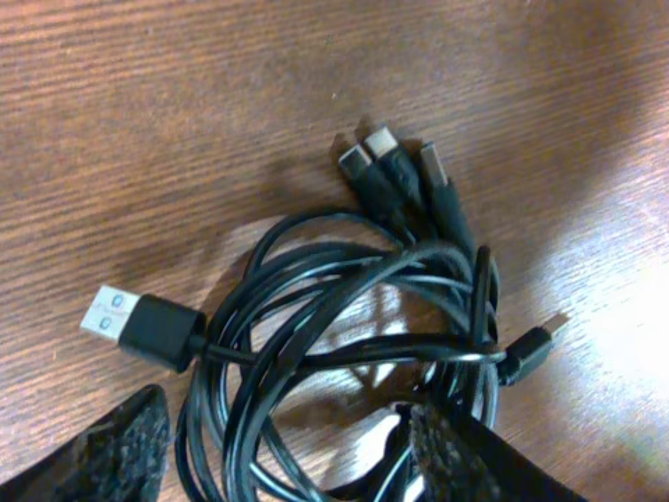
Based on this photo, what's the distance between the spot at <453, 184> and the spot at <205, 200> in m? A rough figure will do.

0.08

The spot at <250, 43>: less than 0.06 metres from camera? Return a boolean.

false

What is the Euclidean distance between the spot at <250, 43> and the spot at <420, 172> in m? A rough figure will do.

0.07

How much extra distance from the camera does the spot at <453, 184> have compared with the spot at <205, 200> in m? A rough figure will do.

0.03

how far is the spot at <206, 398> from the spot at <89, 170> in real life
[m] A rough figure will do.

0.07

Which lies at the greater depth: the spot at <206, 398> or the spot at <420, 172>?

spot at <420, 172>

